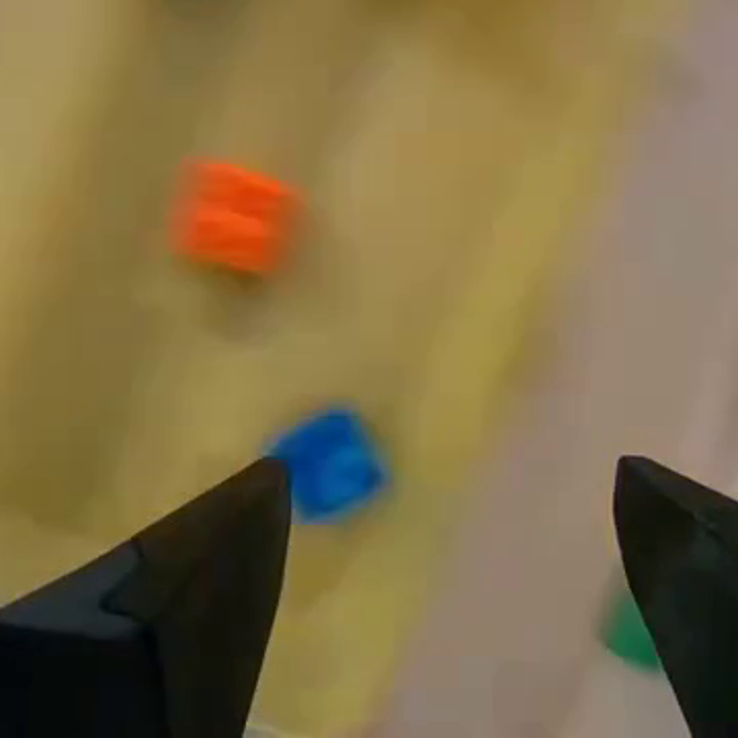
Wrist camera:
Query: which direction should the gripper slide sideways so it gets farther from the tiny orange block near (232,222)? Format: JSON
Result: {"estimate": "right"}
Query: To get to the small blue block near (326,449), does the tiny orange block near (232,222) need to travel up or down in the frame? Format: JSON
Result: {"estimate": "down"}
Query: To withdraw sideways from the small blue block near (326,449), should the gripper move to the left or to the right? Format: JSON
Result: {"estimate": "right"}
